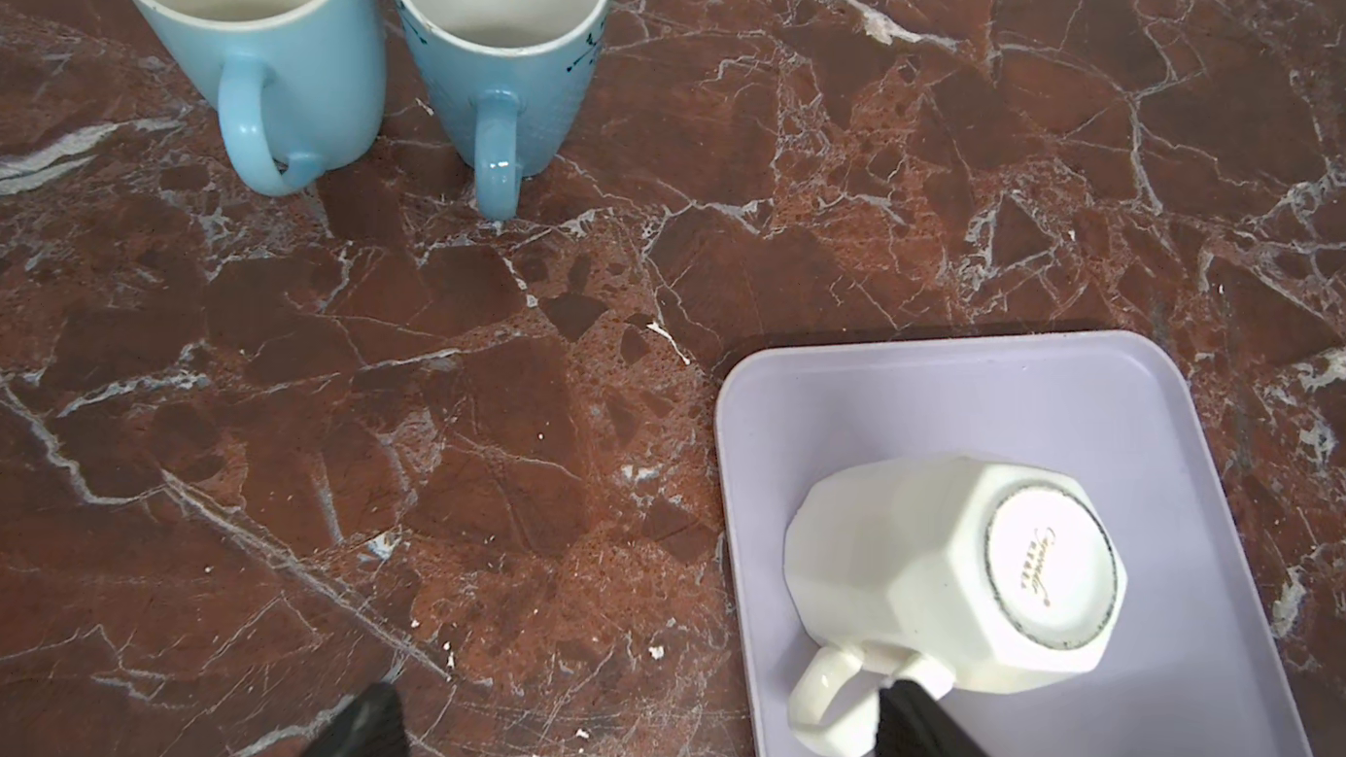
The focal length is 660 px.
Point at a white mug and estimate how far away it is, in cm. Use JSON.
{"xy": [952, 566], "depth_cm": 20.1}
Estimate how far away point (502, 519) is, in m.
0.286
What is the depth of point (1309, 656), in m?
0.340
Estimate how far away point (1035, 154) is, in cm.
40.4
